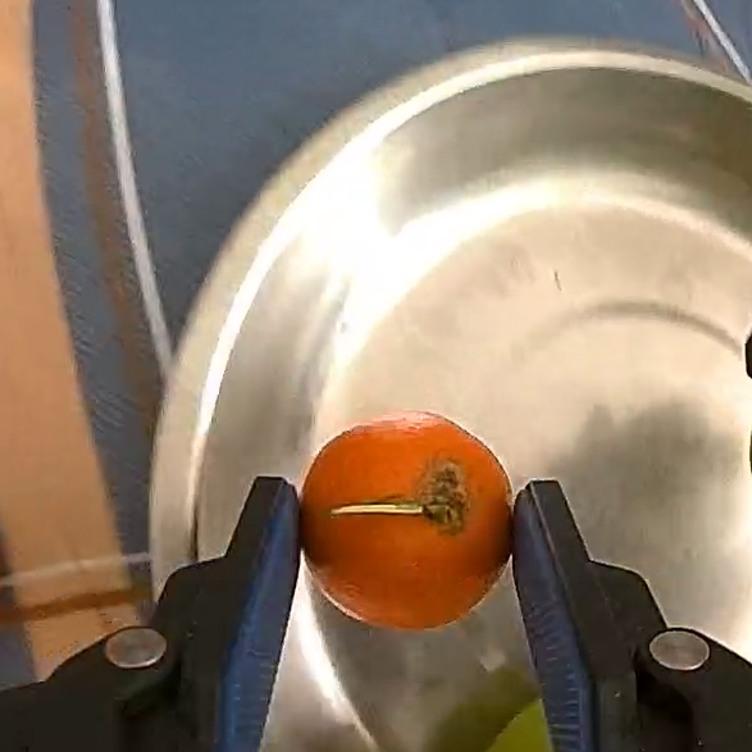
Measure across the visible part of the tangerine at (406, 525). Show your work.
Actual size ~ 3.4 cm
Endpoints: (406, 414), (406, 628)
Apparent size = 628 - 414 = 214 px
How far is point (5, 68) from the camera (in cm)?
17.4
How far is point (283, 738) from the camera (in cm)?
12.5
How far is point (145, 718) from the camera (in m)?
0.070
